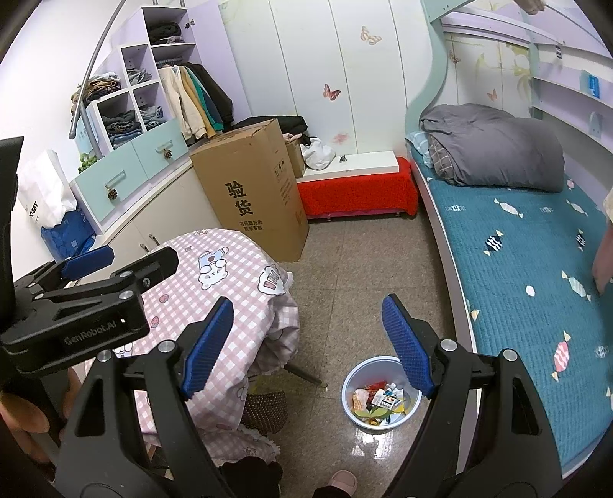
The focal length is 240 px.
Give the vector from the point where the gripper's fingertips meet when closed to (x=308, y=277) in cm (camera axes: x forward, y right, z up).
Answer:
(124.6, 0.5, -20.3)

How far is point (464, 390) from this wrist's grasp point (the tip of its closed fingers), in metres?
0.09

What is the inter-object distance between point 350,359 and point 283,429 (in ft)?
1.41

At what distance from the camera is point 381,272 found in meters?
1.27

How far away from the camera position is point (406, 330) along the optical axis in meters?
0.09

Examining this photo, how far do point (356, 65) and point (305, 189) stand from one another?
37.24 inches

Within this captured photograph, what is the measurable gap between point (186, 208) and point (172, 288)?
0.82 m

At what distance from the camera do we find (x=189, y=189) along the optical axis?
118.9 cm

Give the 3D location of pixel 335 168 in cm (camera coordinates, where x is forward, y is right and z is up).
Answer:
(153.9, 18.4, 45.4)

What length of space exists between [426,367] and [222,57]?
6.347 feet

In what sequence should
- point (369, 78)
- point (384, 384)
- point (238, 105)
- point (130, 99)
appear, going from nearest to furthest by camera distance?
point (384, 384), point (130, 99), point (369, 78), point (238, 105)

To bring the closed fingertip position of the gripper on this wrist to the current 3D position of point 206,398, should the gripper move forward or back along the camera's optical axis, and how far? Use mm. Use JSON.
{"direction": "forward", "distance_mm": 133}

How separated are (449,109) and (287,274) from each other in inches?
55.25

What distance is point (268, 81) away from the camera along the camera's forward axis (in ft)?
4.71

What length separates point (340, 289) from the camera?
1.25 m

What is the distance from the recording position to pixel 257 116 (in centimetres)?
161.5

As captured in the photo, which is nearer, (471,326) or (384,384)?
(471,326)

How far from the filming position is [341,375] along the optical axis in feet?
2.86

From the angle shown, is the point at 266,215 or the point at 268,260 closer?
the point at 268,260

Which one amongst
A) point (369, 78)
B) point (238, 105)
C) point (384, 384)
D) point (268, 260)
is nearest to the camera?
point (268, 260)

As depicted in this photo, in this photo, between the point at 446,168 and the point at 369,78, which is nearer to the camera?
the point at 446,168

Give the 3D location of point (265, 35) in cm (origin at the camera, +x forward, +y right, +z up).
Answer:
(119.8, -29.7, 141.2)

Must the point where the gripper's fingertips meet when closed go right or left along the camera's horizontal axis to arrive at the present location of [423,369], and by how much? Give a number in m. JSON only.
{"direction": "right", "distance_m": 0.039}

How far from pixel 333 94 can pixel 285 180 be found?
2.456ft

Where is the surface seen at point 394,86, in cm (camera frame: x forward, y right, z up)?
(130.0, 58.9, 102.0)

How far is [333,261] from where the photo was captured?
4.679ft

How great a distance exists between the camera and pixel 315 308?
1186mm
